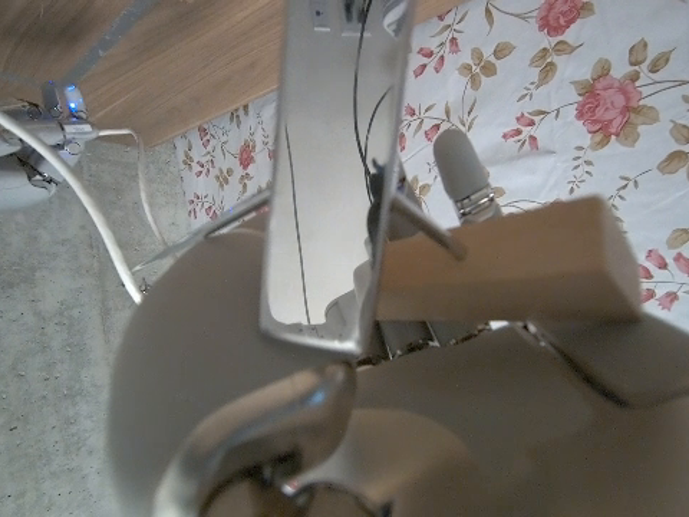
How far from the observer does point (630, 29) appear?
1.148 ft

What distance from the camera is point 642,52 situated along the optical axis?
346mm

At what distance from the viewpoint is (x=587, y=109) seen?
37.5 cm

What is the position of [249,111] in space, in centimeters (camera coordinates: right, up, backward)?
(-20.8, 29.4, -70.3)

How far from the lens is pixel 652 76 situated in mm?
343

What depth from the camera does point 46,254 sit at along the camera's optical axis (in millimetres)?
691

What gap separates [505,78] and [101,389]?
3.263 ft

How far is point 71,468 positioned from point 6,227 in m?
0.491

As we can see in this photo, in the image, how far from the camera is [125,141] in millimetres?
803

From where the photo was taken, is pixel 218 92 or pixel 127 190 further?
pixel 127 190

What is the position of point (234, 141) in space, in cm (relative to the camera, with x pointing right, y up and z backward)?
(-25.3, 24.7, -74.2)

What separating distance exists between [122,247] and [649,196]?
1012 millimetres

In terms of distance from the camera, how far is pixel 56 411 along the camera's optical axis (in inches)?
26.92

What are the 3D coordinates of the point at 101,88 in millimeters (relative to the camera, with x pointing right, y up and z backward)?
(-415, 267, -553)

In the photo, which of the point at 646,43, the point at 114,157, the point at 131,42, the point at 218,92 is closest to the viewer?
the point at 646,43

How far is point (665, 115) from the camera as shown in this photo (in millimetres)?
339

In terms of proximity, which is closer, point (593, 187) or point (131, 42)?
point (593, 187)

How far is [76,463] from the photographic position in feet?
2.316

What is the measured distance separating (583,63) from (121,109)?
2.526 feet

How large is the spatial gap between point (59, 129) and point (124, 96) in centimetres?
34.7

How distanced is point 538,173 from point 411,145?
0.183 m

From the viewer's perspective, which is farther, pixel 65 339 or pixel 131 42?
pixel 65 339

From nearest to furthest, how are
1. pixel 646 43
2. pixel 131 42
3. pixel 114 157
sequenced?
pixel 646 43 → pixel 131 42 → pixel 114 157
